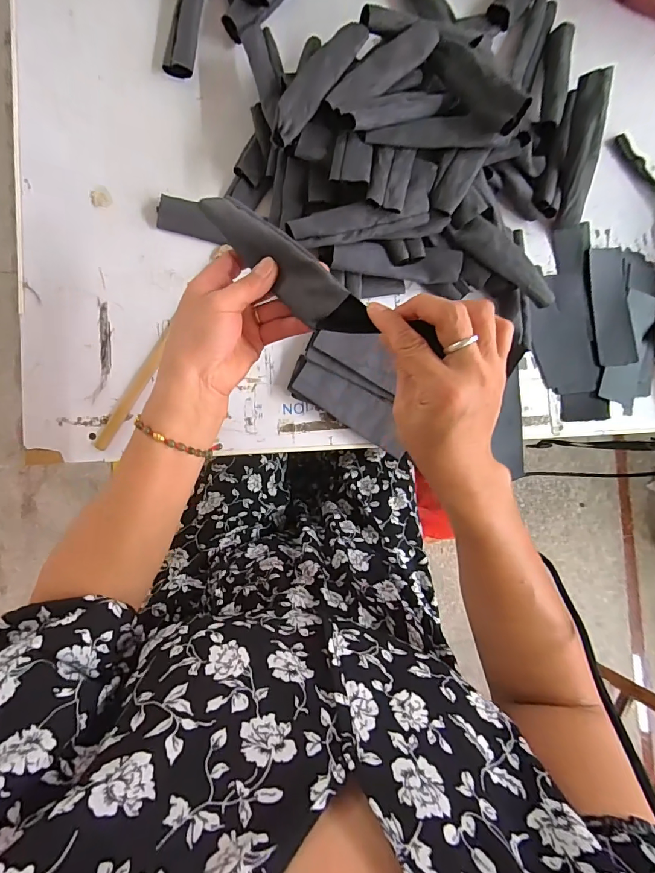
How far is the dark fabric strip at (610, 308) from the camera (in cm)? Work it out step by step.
Edges: (603, 247), (617, 366)
True size ≈ 14.9 cm
Size in the image = √((617 - 603)² + (366 - 247)²) = 120 px
Focal length ≈ 410 px
Depth = focal length · true size / size in the image = 410 · 14.9 / 120 = 50.9 cm
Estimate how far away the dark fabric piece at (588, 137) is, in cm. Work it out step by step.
Edges: (598, 69), (567, 227)
True size ≈ 18.3 cm
Size in the image = √((598 - 567)² + (227 - 69)²) = 161 px
Depth = focal length · true size / size in the image = 410 · 18.3 / 161 = 46.6 cm
